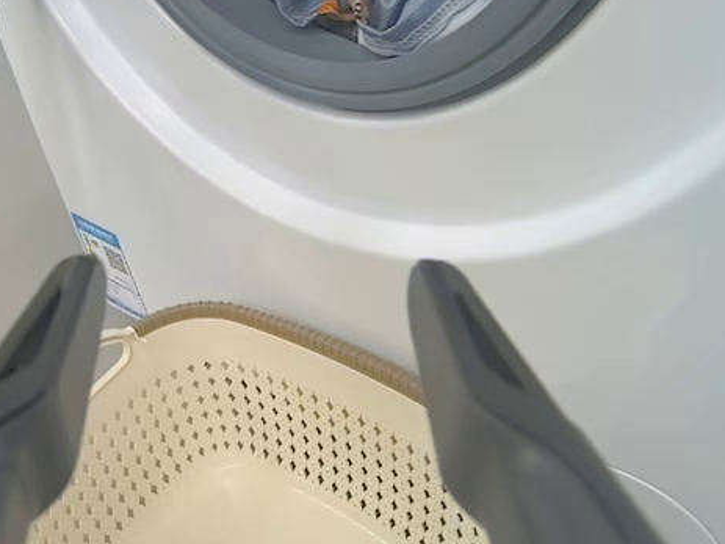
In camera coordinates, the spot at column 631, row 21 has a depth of 27.8 centimetres.
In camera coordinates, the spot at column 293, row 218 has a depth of 44.1 centimetres.
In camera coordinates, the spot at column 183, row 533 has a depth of 54.4 centimetres.
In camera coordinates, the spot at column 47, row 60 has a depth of 48.9 centimetres.
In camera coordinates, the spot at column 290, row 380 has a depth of 50.5 centimetres.
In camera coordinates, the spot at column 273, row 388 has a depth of 51.9 centimetres.
